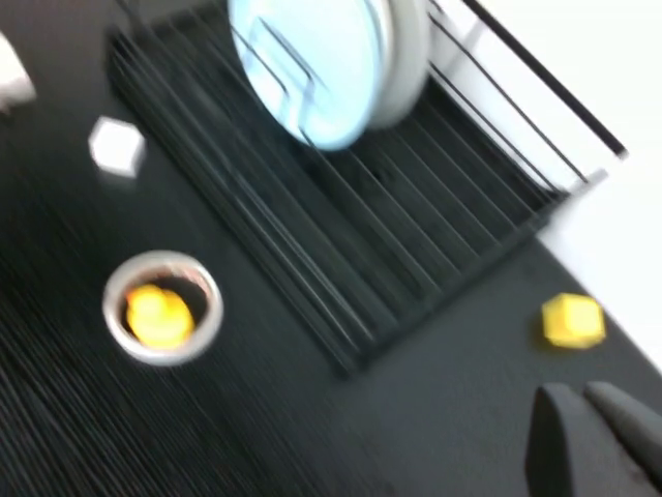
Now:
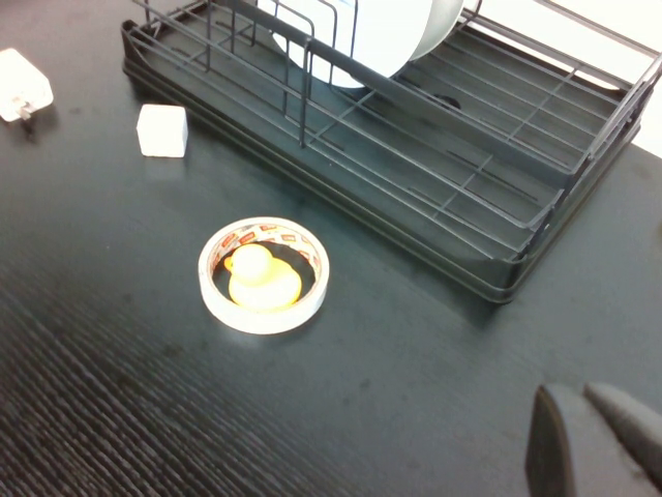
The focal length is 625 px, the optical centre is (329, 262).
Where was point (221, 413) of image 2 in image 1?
[93, 422]
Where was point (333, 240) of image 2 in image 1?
[234, 287]
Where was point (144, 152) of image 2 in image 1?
[98, 161]
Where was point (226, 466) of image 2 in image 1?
[83, 466]
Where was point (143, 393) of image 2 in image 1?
[36, 390]
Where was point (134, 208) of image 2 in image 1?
[74, 216]
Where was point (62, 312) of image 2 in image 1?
out of view
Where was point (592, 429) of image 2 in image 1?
on the gripper
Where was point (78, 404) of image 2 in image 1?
out of view
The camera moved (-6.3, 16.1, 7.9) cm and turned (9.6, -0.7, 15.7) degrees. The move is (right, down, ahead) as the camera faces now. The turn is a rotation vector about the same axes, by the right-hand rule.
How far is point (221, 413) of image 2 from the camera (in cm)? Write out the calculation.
Match in image 1: (93, 422)
Lens distortion: small
Without the rotation = (93, 422) rotated by (-9.6, 0.7, -15.7) degrees = (156, 600)
Parallax in y = 600 − 413 = 187 px
Pixels from centre = 600 − 262 = 338 px
Depth = (focal length × move down − pixels from centre × move ahead) / parallax = (625 × 16.1 − 338 × 7.9) / 187 = (10062.5 − 2670.2) / 187 = 7392.3 / 187 = 39.5 cm
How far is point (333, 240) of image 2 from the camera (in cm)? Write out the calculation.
Match in image 1: (234, 287)
Lens distortion: small
Without the rotation = (234, 287) rotated by (-9.6, 0.7, -15.7) degrees = (265, 417)
Parallax in y = 417 − 240 = 177 px
Pixels from centre = 417 − 262 = 155 px
Depth = (focal length × move down − pixels from centre × move ahead) / parallax = (625 × 16.1 − 155 × 7.9) / 177 = (10062.5 − 1224.5) / 177 = 8838 / 177 = 49.9 cm
